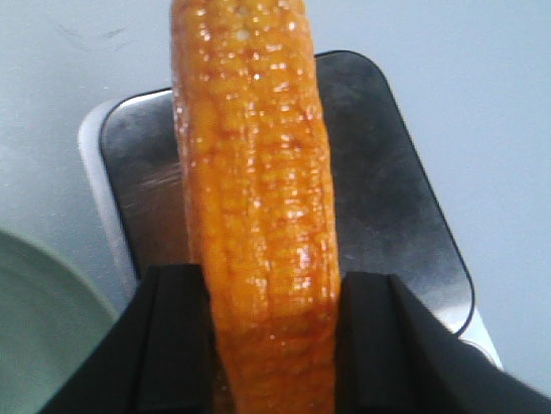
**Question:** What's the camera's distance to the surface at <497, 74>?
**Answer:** Roughly 31.5 centimetres from the viewpoint.

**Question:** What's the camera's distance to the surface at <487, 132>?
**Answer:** Roughly 30.0 centimetres from the viewpoint.

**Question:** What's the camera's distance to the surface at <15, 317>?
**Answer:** Roughly 19.6 centimetres from the viewpoint.

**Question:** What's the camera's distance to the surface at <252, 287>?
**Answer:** Roughly 10.1 centimetres from the viewpoint.

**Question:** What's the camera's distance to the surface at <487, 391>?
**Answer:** Roughly 7.3 centimetres from the viewpoint.

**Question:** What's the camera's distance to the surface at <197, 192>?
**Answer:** Roughly 10.5 centimetres from the viewpoint.

